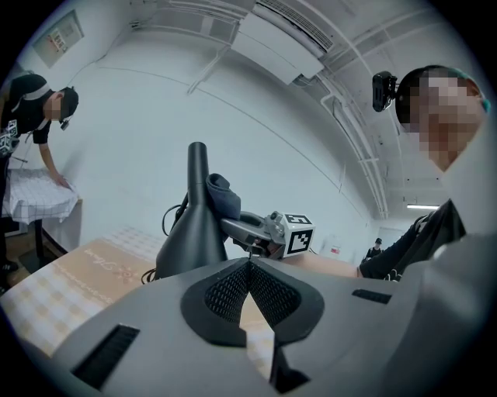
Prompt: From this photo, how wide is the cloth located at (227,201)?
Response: 4.1 centimeters

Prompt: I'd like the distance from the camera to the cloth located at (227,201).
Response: 20.0 centimeters

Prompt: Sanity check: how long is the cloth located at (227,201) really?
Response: 8.9 centimeters

